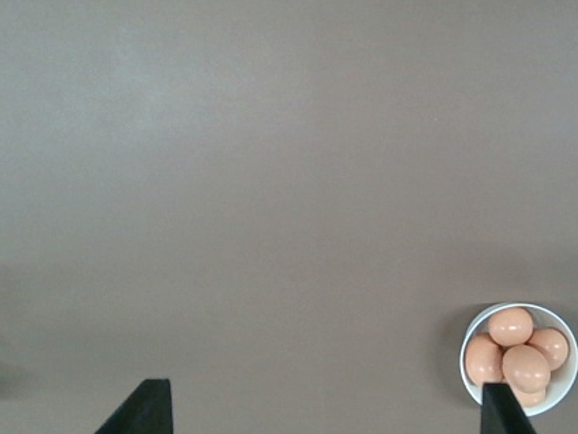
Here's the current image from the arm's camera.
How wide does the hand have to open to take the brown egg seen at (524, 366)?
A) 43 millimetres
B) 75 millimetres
A)
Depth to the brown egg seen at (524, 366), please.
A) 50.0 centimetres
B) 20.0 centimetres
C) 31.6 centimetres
A)
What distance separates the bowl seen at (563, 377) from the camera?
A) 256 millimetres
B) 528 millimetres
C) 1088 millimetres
B)
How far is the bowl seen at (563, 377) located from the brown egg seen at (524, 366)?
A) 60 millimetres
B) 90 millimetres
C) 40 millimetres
A)
